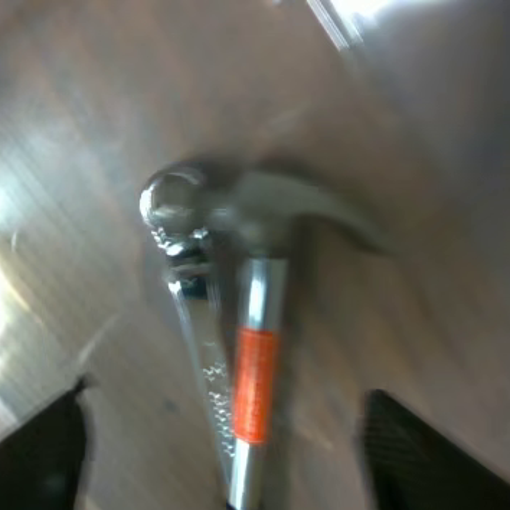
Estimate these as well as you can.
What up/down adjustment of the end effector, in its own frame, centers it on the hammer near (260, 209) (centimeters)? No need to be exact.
up: 3
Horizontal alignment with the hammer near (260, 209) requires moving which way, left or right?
right
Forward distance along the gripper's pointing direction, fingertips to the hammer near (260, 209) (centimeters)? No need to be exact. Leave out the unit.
6
